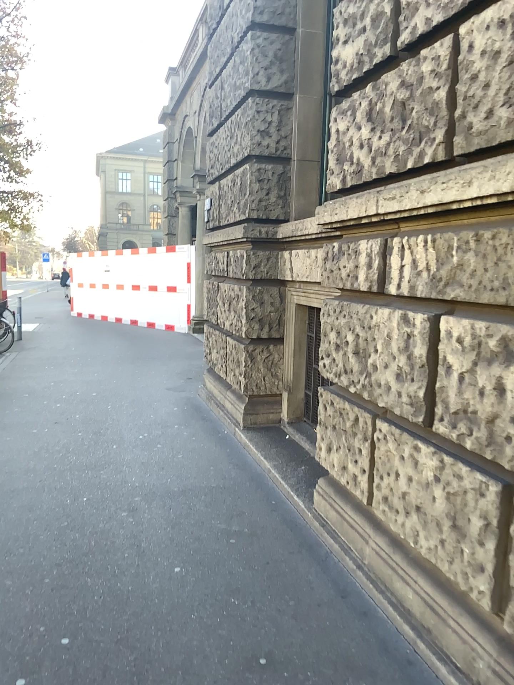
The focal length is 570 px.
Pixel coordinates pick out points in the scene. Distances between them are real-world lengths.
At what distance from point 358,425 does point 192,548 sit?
111cm

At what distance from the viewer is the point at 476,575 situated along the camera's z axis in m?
1.89

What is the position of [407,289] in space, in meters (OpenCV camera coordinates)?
(0.63, -0.19, 2.37)

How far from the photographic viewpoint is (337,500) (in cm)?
304

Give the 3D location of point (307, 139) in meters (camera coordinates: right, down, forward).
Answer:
(0.43, -1.64, 4.75)

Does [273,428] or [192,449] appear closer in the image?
[192,449]

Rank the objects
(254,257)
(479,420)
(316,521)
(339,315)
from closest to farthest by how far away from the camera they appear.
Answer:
(479,420) → (339,315) → (316,521) → (254,257)

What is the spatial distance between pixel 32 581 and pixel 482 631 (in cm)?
200

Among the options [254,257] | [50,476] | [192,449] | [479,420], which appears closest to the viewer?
[479,420]

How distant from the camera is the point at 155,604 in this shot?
98.8 inches

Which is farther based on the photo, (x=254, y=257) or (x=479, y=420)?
(x=254, y=257)

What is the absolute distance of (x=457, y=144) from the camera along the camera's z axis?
198 cm

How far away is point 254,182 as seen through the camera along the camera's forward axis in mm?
4809

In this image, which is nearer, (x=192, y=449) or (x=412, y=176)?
(x=412, y=176)

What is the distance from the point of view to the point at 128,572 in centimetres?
277

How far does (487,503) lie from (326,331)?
139cm

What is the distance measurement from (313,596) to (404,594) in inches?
16.5

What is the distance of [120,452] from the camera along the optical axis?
448 cm

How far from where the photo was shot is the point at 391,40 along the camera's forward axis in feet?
7.97

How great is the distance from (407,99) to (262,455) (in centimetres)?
286

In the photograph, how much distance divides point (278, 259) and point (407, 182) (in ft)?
8.02

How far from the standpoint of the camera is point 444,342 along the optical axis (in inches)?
81.9

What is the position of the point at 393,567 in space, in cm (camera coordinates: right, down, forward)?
(60, 101, 247)
